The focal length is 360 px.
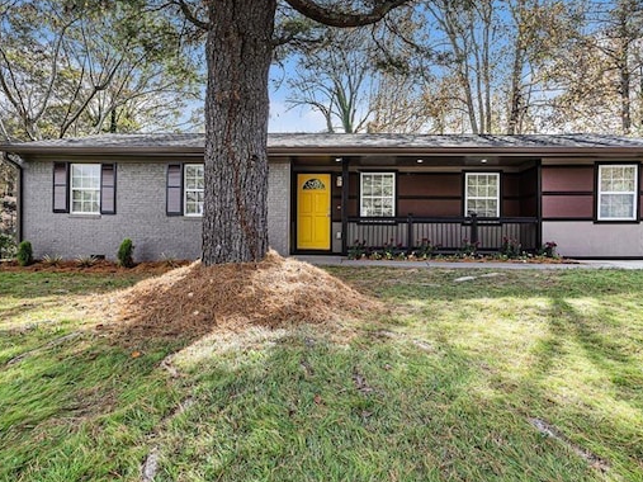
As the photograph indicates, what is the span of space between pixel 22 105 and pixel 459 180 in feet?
61.9

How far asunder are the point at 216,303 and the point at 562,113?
59.6 ft

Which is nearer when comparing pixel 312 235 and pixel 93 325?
pixel 93 325

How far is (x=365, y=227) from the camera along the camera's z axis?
9.98 meters

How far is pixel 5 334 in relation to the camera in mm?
3323

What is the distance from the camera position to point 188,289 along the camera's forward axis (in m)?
4.02

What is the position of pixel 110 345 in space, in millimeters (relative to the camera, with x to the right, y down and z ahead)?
(-1672, 841, 2977)

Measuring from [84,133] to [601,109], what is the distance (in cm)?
2596

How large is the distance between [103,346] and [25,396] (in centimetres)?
71

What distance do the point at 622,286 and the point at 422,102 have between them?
48.1 feet

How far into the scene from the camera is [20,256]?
870 centimetres

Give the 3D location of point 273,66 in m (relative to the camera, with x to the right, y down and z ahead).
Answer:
(-1.18, -4.41, 9.26)

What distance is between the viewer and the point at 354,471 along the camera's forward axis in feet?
5.23

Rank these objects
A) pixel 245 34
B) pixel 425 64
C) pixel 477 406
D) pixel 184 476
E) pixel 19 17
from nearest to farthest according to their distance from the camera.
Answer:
1. pixel 184 476
2. pixel 477 406
3. pixel 245 34
4. pixel 425 64
5. pixel 19 17

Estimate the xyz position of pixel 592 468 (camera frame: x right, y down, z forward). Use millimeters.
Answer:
(1261, 1056, 1550)

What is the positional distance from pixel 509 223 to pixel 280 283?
7737 millimetres

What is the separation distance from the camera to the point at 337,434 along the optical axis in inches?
72.4

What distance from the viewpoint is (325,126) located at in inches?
785

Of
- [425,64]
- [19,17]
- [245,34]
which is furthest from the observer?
[19,17]

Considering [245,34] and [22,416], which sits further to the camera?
[245,34]

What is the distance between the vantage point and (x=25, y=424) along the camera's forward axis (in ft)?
6.55

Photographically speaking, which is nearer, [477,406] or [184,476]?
[184,476]

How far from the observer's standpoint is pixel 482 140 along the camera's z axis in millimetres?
9639
